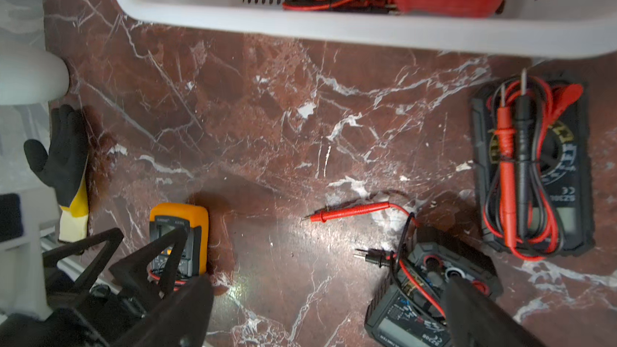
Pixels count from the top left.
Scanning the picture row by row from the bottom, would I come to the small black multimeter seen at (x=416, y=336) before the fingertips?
yes
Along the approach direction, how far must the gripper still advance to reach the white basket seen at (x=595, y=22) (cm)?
about 4.7 centimetres
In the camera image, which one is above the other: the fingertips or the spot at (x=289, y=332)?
the fingertips
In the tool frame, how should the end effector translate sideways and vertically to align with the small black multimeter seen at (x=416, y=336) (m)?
right 0.076 metres, then down 0.142 metres
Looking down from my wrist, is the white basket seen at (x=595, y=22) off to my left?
no
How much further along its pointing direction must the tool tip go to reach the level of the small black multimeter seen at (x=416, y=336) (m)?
about 0.059 metres
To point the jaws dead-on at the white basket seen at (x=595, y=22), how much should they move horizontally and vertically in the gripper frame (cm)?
right 10.6 centimetres, then up 8.5 centimetres
